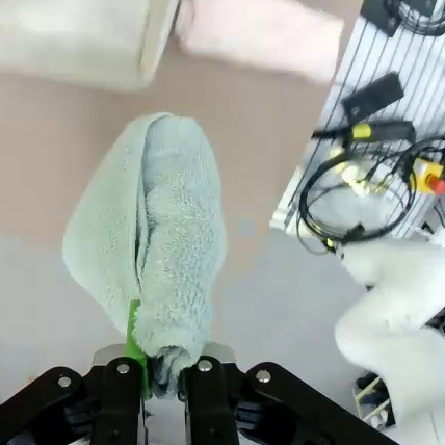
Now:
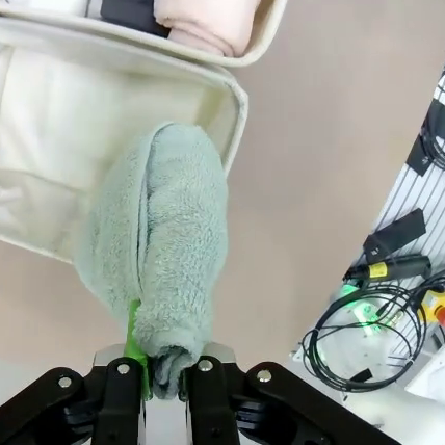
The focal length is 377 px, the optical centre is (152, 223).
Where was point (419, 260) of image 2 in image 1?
[402, 124]
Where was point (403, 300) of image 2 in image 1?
[393, 162]
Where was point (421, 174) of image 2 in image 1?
[391, 35]
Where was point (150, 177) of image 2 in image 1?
moved
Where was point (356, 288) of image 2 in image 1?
[342, 150]
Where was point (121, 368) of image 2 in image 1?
on the gripper
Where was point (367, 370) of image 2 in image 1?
[362, 225]
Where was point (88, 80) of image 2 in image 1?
out of view
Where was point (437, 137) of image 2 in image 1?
[402, 3]
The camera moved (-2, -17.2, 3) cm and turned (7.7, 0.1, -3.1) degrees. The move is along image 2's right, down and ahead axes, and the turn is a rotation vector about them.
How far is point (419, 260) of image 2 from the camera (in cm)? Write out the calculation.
Same point in image 1: (402, 124)
Lens distortion: too large to triangulate
Depth ~ 65.1 cm
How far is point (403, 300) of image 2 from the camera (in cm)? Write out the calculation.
Same point in image 1: (393, 162)
Lens distortion: too large to triangulate
Depth ~ 68.7 cm
